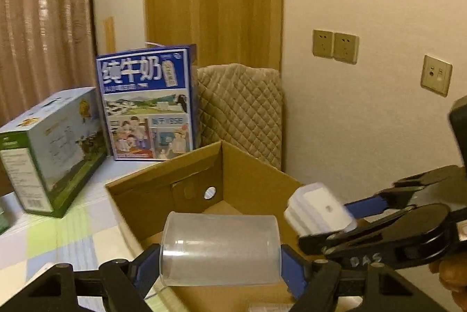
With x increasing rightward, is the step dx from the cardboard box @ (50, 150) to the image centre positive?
Yes.

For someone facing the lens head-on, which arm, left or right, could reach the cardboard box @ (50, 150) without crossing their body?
Right.

